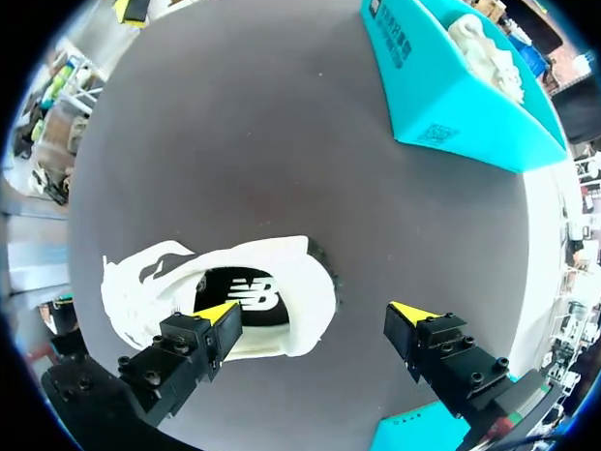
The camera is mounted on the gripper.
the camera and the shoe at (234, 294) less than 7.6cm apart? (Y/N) N.
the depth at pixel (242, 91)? Depth: 22.0cm.
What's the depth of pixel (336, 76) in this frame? 22.0cm, roughly.
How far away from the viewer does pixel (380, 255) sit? 20.7cm from the camera.
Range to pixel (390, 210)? I'd say 20.9cm.
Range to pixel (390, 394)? Roughly 19.5cm from the viewpoint.
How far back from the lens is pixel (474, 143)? It's roughly 16.8cm from the lens.
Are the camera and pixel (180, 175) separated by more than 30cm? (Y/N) N.
